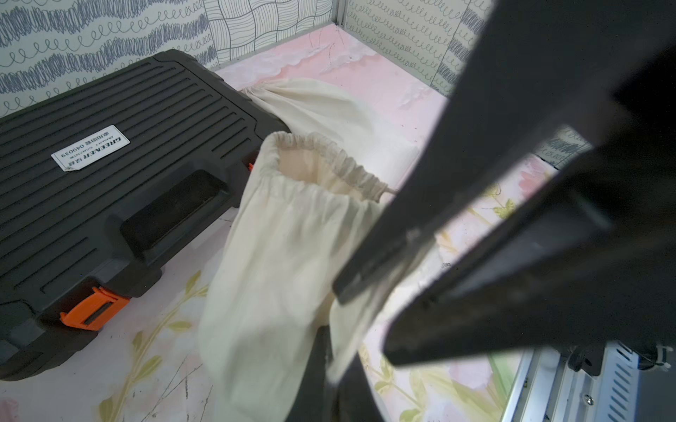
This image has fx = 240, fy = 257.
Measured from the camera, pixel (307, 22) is sixty-five centimetres away.
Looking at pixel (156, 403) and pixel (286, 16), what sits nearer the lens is pixel (156, 403).
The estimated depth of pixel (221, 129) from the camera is thirty-three centimetres.
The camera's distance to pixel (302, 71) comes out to fifty-five centimetres.
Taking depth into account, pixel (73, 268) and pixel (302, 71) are fifty centimetres apart.
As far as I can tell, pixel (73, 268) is twenty-two centimetres from the camera.
